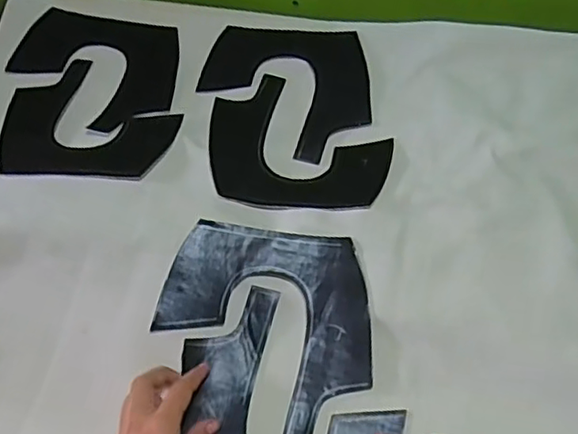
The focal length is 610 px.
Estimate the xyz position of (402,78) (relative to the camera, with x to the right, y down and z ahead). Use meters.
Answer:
(0.121, -0.147, 0.648)

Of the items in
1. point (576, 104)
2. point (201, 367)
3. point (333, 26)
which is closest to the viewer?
point (201, 367)

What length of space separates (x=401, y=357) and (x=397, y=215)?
12.5cm

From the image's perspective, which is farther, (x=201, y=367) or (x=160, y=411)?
(x=201, y=367)

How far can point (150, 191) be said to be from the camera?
0.561 meters

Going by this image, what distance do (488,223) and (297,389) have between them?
221mm

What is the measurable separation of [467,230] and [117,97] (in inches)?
15.05

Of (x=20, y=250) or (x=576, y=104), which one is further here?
(x=576, y=104)

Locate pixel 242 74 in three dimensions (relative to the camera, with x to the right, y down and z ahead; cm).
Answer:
(-5.0, -15.5, 66.3)

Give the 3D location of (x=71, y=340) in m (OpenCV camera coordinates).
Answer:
(-0.185, 0.105, 0.520)

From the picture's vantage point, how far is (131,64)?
67.8 centimetres

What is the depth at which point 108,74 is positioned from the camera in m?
0.670

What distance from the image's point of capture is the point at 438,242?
540mm

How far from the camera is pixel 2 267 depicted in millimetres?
537

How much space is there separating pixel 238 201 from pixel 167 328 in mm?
129

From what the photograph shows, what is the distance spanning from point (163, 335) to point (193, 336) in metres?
0.025

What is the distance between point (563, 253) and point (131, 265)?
14.72 inches

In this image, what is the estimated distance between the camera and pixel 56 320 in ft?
1.722

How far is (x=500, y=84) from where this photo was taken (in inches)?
24.72

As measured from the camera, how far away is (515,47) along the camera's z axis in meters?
0.652

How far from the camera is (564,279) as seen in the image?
513 mm

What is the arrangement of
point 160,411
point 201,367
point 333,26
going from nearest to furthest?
point 160,411
point 201,367
point 333,26
